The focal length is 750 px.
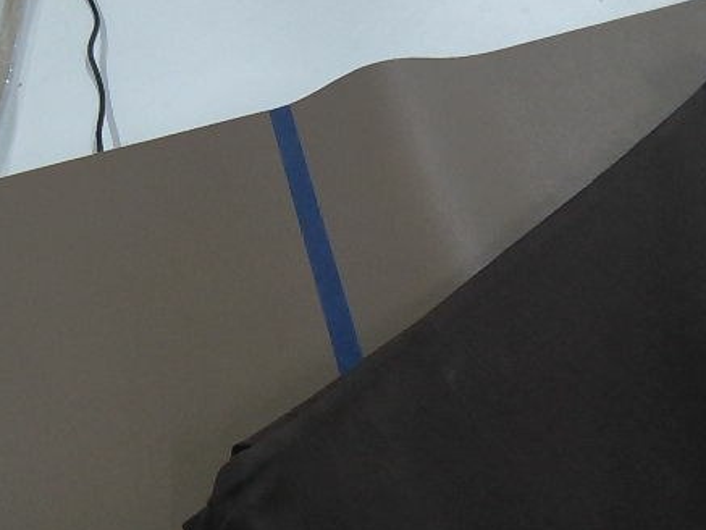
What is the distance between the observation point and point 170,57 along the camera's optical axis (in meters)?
0.523

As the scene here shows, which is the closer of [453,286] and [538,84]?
[453,286]

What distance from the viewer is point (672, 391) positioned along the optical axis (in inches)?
10.53

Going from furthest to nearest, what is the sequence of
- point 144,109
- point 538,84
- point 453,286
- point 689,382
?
point 144,109 → point 538,84 → point 453,286 → point 689,382

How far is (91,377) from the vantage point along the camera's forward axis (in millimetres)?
288

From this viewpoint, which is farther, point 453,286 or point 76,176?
point 76,176

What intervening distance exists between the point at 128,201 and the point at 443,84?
151 mm

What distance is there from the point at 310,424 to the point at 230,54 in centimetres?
33.9

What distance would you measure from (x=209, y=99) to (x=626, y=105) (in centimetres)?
27.3

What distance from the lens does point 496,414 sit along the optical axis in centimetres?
26.7

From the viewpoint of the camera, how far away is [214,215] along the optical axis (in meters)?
0.322

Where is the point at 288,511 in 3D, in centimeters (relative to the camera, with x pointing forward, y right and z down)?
(24.3, -2.1, 8.1)

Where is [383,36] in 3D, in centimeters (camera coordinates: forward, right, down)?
(51.7, 2.1, -15.6)

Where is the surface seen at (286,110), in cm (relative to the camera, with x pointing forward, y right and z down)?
(34.7, -3.1, -7.1)

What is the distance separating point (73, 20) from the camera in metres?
0.550

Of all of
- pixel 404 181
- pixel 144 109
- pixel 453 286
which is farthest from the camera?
pixel 144 109

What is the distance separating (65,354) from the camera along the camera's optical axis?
0.294 metres

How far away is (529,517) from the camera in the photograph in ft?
0.817

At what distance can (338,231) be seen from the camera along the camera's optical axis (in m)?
0.313

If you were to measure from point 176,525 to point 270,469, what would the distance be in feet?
0.137

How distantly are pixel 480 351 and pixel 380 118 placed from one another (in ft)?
0.395

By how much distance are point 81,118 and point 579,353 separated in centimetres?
36.9

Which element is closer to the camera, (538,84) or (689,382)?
(689,382)
